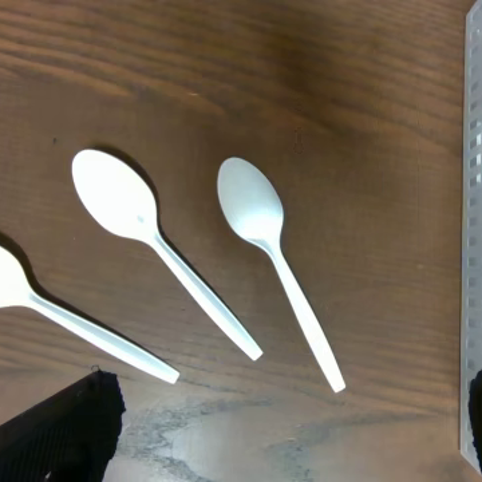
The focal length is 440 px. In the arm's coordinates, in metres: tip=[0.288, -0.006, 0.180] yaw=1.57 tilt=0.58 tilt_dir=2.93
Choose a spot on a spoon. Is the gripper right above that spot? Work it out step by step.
Spoon: pixel (251, 202)
Where the gripper would land: (248, 325)
Error right in the picture ≈ 0.000 m
Error up in the picture ≈ 0.080 m
Picture right, in the arm's axes = (cos(yaw), sin(yaw)) = (cos(1.57), sin(1.57)) = (0.001, 1.000)
Picture up, in the arm's axes = (-sin(yaw), cos(yaw)) = (-1.000, 0.001)
Move = error right × picture right + error up × picture up = 0.000 × (0.001, 1.000) + 0.080 × (-1.000, 0.001) = (-0.080, 0.000) m
Goal = tip + move = (0.288, -0.006) + (-0.080, 0.000) = (0.208, -0.006) m
Length of the move = √((-0.080)² + 0.000²) = 0.080 m
Lined up (within 0.02 m)? 0.080 ≥ 0.02, so no
